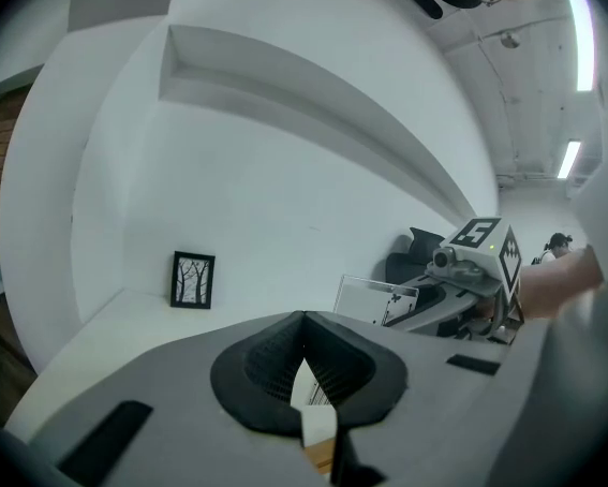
**Is the spot at pixel x=248, y=108 nearer to the camera than the spot at pixel x=340, y=135, or the other way round?
(a) the spot at pixel x=340, y=135
(b) the spot at pixel x=248, y=108**
(b) the spot at pixel x=248, y=108

**farther from camera: the spot at pixel x=431, y=279 than the spot at pixel x=219, y=308?
(a) Yes
(b) No**
(b) No

**Estimate how far from the lens the spot at pixel x=194, y=291 is.
(a) 38.8 cm
(b) 78.7 cm
(c) 19.1 cm
(d) 159.8 cm**
(a) 38.8 cm

**Depth of the spot at pixel x=414, y=97 from the viewer?
(a) 101.2 cm
(b) 46.0 cm
(c) 9.5 cm
(d) 21.0 cm**
(b) 46.0 cm

**I'd like the distance from the camera to the spot at pixel x=402, y=254.
(a) 32.2 cm
(b) 308.8 cm
(c) 68.4 cm
(d) 145.3 cm**
(c) 68.4 cm

**How far is the spot at pixel x=414, y=97 from the spot at pixel x=340, y=135?
(a) 41.4 cm
(b) 109.5 cm
(c) 178.1 cm
(d) 67.3 cm**
(a) 41.4 cm

